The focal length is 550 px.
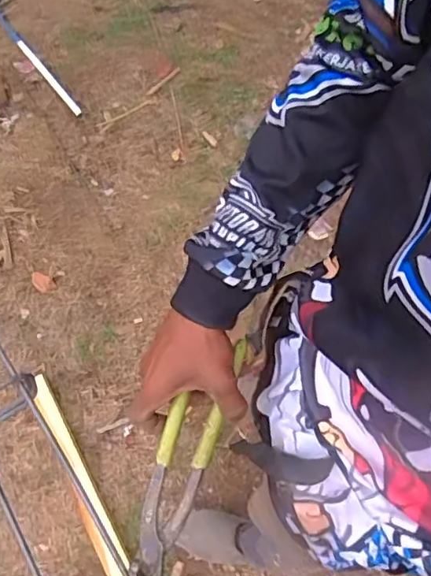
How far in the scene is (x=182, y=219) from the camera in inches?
61.54

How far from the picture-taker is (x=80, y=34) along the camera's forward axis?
1850mm

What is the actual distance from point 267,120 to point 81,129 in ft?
4.66

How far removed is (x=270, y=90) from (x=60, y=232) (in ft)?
2.68

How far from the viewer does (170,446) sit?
47.3 cm

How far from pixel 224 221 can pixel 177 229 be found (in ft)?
3.68

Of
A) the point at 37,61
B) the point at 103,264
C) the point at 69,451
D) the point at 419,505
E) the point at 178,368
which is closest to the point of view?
the point at 419,505

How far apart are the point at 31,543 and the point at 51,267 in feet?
2.30

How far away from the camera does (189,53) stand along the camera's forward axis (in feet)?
6.02

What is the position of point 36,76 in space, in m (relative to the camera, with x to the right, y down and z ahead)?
(-0.601, -0.699, 1.786)

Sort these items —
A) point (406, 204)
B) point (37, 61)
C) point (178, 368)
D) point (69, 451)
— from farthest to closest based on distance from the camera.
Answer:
point (37, 61), point (69, 451), point (178, 368), point (406, 204)

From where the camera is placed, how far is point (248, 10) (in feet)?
6.31

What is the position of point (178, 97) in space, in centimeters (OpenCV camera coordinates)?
(-12.9, -60.9, 178.7)

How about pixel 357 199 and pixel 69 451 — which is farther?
pixel 69 451

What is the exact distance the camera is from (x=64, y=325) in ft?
4.67

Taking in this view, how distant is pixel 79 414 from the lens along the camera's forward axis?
4.334 feet

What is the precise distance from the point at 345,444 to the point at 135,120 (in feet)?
5.10

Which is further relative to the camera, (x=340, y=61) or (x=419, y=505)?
(x=340, y=61)

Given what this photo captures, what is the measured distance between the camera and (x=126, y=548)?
1.14 metres

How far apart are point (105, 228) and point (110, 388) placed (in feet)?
1.58

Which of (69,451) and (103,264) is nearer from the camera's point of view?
(69,451)

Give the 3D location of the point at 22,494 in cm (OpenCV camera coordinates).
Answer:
(-45.9, 48.6, 123.7)

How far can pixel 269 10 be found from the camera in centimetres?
192.6
